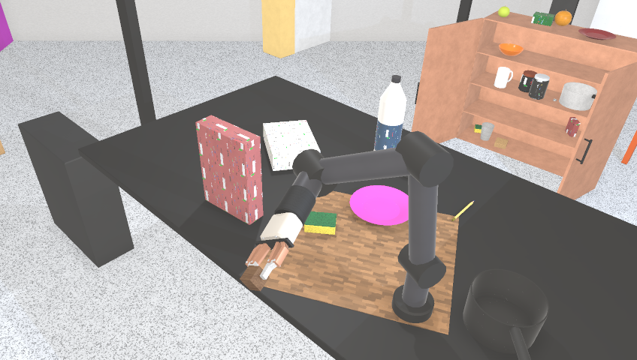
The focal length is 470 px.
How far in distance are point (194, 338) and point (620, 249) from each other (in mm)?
1447

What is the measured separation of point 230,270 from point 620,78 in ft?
6.366

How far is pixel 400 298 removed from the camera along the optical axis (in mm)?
1126

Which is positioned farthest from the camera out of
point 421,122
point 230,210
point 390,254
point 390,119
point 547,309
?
point 421,122

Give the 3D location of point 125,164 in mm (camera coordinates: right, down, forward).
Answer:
(-659, -52, 1613)

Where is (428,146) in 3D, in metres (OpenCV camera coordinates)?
(0.195, -0.059, 0.841)

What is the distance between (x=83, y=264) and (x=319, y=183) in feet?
5.015

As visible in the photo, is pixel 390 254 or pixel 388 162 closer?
pixel 388 162

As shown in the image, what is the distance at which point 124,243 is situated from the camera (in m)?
2.094

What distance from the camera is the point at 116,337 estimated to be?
176.7cm

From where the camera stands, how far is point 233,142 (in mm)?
1247

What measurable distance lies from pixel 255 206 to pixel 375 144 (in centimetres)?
52.4

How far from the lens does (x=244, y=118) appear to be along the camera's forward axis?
6.277ft

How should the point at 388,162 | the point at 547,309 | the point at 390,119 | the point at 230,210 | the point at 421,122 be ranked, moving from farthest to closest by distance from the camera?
the point at 421,122
the point at 390,119
the point at 230,210
the point at 547,309
the point at 388,162

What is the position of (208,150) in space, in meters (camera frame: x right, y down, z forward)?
(-0.310, -0.084, 1.336)

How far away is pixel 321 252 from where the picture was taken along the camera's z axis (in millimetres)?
1296

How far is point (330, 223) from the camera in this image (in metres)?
1.346

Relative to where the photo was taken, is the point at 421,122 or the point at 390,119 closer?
the point at 390,119

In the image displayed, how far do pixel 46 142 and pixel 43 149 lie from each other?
0.029m

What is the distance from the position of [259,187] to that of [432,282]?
555 millimetres

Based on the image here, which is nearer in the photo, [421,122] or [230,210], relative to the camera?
[230,210]

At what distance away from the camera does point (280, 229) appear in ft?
2.908

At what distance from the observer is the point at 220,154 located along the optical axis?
1.310m
